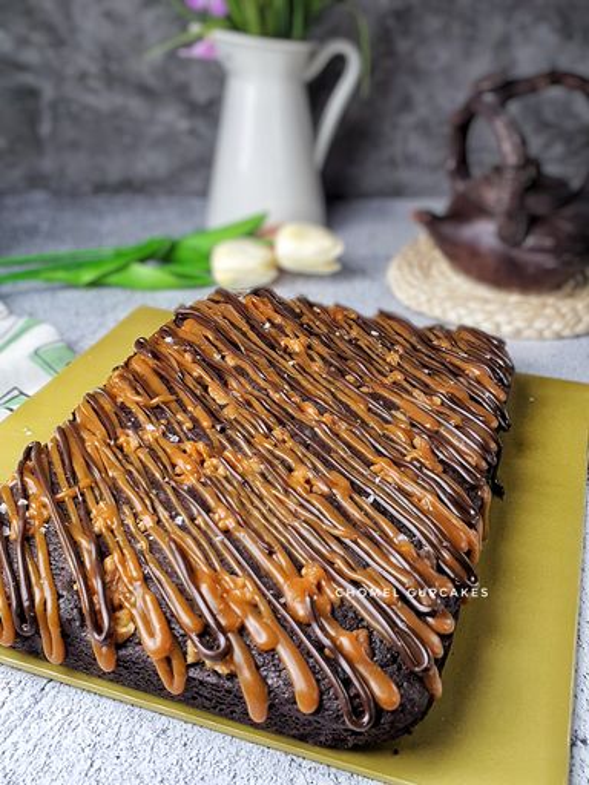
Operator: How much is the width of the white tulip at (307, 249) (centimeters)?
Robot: 5.1 cm
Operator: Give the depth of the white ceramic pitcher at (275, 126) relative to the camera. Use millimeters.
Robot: 1446 mm
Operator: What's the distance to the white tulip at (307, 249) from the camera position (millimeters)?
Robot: 1397 mm
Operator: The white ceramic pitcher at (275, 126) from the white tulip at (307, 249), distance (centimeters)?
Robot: 14.5 cm
